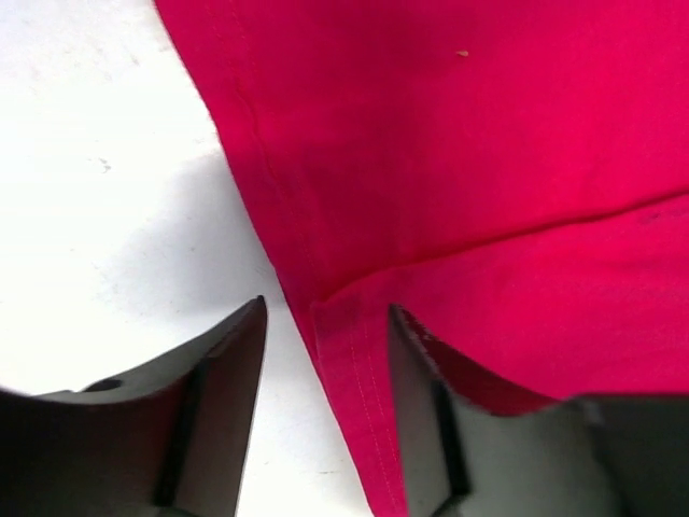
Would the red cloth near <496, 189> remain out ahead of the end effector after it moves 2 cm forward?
Yep.
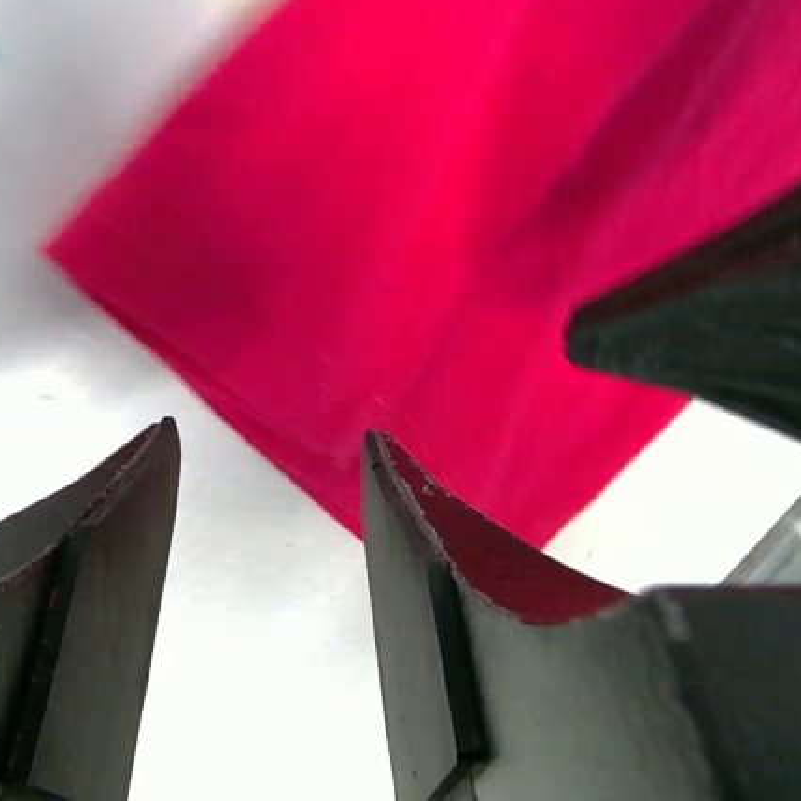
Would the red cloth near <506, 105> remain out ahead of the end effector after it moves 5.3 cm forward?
Yep.
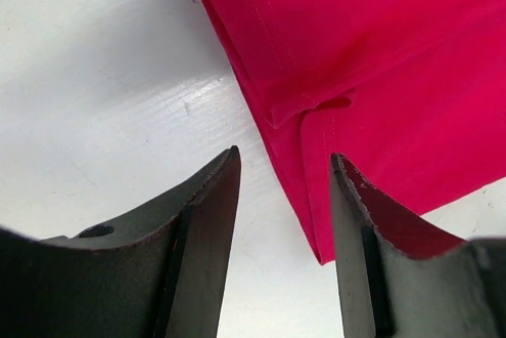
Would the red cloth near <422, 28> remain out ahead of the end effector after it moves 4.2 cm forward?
Yep.
